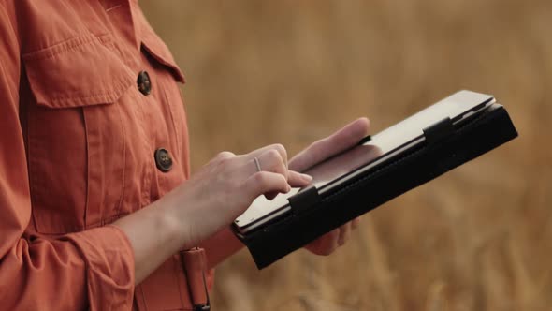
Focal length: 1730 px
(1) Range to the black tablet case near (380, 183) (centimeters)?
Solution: About 142.1 cm.
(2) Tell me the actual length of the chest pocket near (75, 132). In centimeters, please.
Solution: Roughly 15.5 cm.
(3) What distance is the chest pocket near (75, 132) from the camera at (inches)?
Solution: Approximately 54.0 in.
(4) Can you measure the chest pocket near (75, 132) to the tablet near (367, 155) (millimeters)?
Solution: roughly 259 mm
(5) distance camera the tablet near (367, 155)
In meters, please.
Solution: About 1.476 m.
